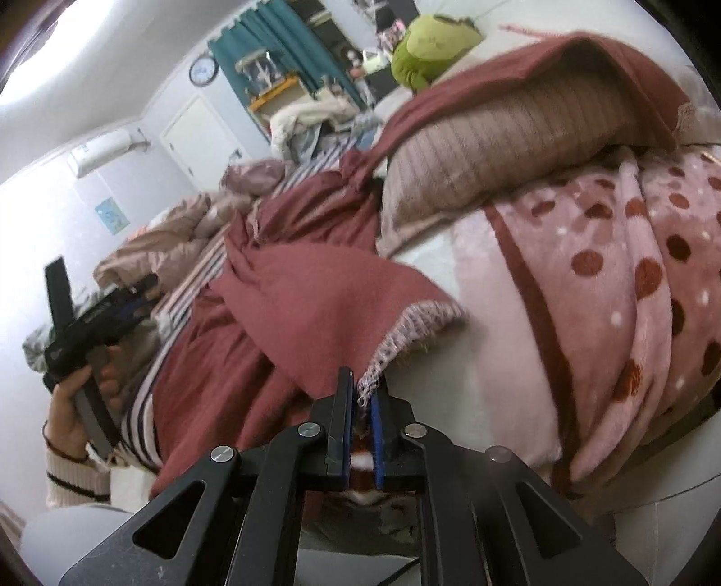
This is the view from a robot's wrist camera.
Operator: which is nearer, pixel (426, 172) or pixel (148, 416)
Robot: pixel (426, 172)
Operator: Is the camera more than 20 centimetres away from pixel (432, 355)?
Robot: No.
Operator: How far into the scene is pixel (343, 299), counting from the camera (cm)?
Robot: 15.7
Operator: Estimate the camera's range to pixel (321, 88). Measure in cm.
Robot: 218.4
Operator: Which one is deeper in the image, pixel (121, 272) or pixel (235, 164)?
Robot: pixel (235, 164)
